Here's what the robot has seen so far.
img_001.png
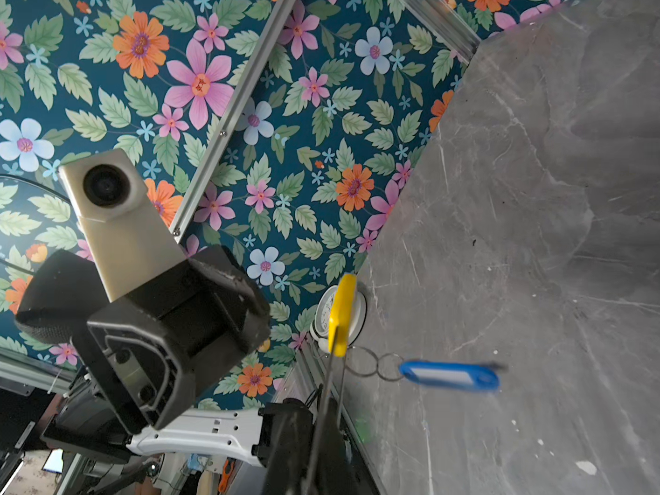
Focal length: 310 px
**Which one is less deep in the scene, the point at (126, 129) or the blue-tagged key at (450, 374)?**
blue-tagged key at (450, 374)

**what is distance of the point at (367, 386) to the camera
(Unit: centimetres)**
53.4

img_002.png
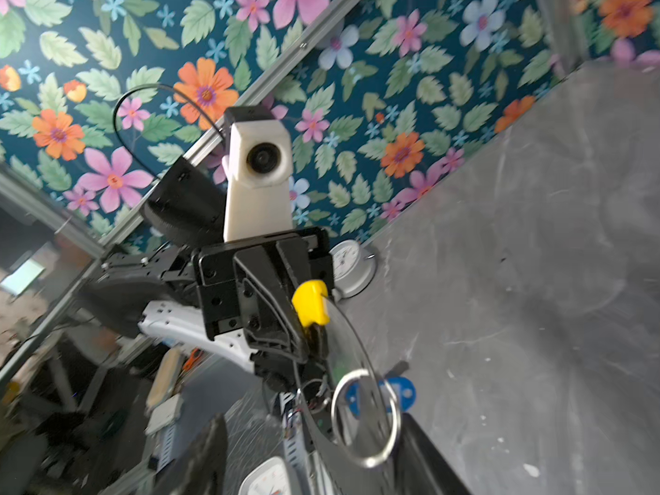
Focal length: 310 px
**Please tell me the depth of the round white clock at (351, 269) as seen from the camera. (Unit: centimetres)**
64.5

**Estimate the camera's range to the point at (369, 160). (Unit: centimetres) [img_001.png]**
75.2

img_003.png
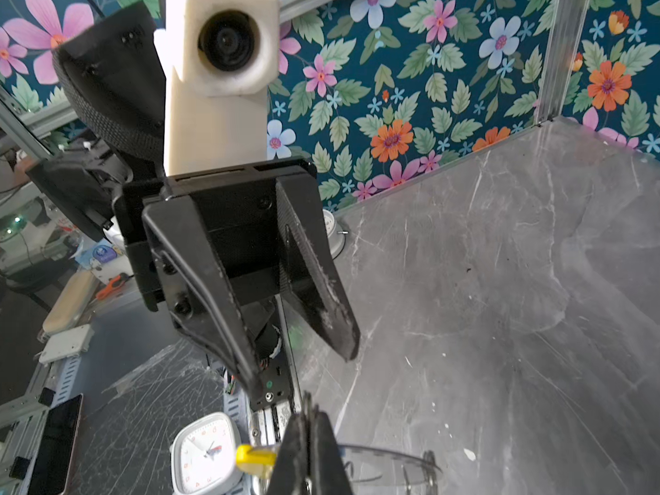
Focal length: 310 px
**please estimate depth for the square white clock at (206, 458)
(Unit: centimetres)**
41.6

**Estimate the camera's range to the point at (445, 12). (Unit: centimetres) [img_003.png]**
61.7

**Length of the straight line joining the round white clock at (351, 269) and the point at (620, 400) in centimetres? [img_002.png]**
40.8

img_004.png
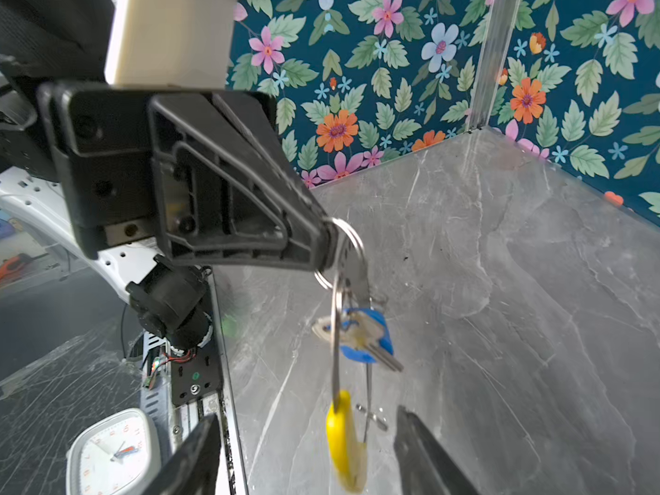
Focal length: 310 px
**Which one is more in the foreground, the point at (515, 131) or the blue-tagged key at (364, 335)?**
blue-tagged key at (364, 335)

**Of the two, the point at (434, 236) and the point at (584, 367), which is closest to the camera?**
point at (584, 367)

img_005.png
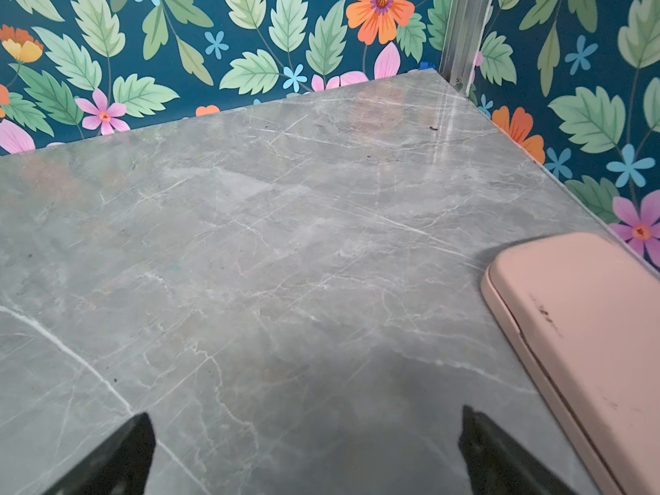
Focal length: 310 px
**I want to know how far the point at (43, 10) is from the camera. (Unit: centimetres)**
31.5

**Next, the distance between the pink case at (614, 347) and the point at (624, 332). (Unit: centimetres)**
1.0

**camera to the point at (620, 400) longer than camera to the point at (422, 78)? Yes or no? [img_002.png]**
no

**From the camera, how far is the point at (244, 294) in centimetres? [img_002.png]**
20.4

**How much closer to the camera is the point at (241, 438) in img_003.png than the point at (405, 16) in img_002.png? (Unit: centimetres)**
16.8

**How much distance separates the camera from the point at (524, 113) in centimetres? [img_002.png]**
70.0

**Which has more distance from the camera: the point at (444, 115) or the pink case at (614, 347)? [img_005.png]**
point at (444, 115)

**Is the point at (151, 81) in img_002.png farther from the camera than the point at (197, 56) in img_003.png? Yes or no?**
yes

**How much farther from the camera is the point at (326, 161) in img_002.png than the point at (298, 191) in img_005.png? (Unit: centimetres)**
43.9

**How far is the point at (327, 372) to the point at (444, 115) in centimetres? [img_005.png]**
28.3

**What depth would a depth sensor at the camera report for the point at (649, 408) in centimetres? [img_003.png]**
38.0

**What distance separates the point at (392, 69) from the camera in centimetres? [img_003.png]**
65.2

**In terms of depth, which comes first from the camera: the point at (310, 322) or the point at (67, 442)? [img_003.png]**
point at (310, 322)

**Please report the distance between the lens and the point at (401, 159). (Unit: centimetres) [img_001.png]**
77.5

